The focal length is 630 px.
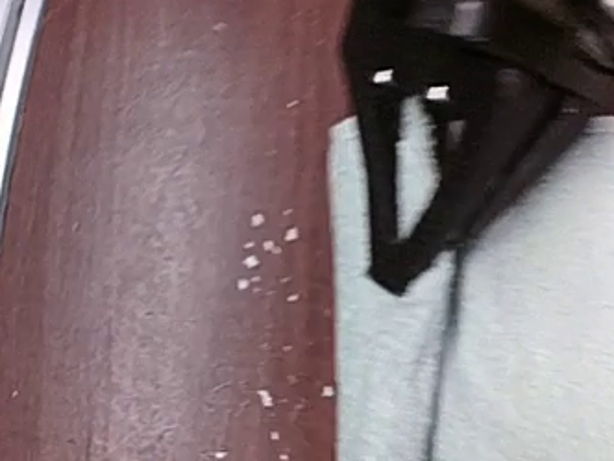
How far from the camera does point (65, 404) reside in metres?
0.211

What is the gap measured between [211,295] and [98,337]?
45 mm

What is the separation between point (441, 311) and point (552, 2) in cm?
9.4

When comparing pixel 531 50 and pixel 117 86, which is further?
pixel 117 86

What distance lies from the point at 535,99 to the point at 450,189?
3.4 centimetres

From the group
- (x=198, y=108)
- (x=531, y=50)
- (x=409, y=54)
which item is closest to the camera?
(x=531, y=50)

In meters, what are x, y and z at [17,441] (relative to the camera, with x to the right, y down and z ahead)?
(-0.108, 0.079, 0.209)

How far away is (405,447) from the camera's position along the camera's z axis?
0.564 feet

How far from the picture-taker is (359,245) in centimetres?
19.5

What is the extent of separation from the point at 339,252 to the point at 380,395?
0.047 metres

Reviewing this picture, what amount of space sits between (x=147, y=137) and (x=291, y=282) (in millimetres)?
80

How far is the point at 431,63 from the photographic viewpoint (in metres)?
0.161

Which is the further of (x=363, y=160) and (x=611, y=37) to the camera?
(x=363, y=160)

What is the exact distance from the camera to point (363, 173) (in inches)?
7.44

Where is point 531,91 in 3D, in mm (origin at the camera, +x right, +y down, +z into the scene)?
(55, -34, 145)

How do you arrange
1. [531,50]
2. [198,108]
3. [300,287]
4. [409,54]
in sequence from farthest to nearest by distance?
[198,108]
[300,287]
[409,54]
[531,50]

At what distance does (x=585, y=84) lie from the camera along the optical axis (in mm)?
153

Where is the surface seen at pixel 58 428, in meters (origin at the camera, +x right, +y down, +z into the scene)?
(-0.090, 0.072, 0.209)

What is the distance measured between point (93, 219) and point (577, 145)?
179 mm

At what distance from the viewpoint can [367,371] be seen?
0.180 m

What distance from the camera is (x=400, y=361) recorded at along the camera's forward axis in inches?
7.02

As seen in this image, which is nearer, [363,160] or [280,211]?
[363,160]

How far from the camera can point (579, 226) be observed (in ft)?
0.647
